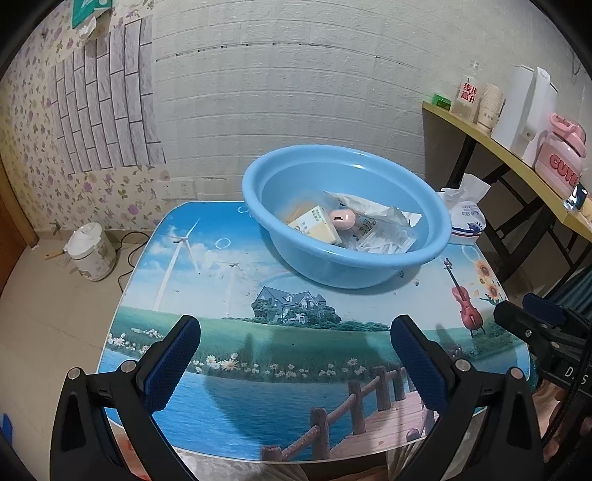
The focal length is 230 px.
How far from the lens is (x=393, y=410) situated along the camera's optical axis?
0.529 ft

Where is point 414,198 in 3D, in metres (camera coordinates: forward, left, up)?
(0.290, -0.172, 0.075)

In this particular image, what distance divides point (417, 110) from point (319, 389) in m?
0.801

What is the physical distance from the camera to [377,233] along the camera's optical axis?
0.866 feet

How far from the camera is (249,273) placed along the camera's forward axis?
267mm

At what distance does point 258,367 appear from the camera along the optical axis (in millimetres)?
190

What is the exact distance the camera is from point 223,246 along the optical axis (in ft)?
0.977

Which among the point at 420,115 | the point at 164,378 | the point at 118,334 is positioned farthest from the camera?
the point at 420,115

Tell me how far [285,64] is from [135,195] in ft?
2.614

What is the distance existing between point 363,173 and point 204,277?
28.5 cm

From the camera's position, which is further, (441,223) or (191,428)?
(441,223)

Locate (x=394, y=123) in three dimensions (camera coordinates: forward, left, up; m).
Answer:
(0.613, -0.324, 0.419)

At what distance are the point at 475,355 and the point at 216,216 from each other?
1.387ft

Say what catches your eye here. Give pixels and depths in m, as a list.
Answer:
- basin (281, 185): 0.315 m
- white brick wall (296, 93): 0.559 m
- scenic-printed table (259, 333): 0.216 m

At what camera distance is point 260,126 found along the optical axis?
0.640 metres

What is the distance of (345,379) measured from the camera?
18.6 cm

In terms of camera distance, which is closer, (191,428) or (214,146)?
(191,428)

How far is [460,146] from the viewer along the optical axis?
0.630 meters
